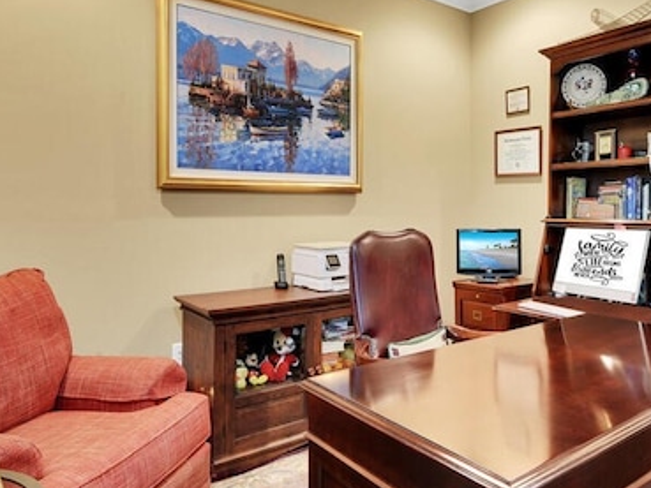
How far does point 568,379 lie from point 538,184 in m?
2.46

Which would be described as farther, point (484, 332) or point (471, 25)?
point (471, 25)

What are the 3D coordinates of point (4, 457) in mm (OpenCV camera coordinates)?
(-775, 518, 1490)

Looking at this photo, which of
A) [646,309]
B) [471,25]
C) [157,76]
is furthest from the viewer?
[471,25]

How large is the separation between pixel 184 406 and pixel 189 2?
2.03m

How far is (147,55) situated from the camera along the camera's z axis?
9.14 ft

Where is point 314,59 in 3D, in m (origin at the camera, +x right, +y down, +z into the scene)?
(-0.05, -1.15, 3.24)

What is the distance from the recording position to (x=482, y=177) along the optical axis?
3.92 meters

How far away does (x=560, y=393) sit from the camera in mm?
1241

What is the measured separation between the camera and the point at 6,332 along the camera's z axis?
2.01 meters

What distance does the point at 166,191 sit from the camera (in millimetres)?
2880

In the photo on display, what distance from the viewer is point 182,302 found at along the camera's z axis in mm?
2841

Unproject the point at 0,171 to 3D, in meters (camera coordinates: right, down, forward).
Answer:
(-1.37, -0.32, 2.50)

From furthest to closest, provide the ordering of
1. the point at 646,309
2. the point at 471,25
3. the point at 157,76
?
the point at 471,25 → the point at 157,76 → the point at 646,309

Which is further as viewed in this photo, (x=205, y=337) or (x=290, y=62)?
(x=290, y=62)

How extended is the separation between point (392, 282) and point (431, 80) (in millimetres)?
2054

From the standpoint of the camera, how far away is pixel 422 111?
12.3 feet

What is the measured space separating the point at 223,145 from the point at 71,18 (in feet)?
2.93

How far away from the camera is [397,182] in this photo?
145 inches

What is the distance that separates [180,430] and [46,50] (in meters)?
1.80

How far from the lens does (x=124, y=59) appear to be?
274 centimetres

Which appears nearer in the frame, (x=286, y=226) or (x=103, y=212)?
(x=103, y=212)

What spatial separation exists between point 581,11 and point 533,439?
312cm
